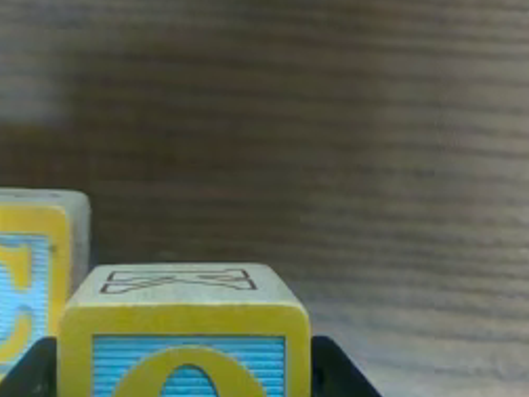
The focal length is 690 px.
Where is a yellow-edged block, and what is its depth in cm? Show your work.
Pixel: (181, 335)
Endpoints: (57, 390), (309, 390)
Size in pixels = 309 − 57 = 252 px
True size ≈ 2.8 cm
Depth = focal length × true size ÷ size in pixels = 690 × 2.8 ÷ 252 = 7.7 cm
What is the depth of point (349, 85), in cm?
13.7
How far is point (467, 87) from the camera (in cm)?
13.8
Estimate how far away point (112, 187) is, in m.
0.136
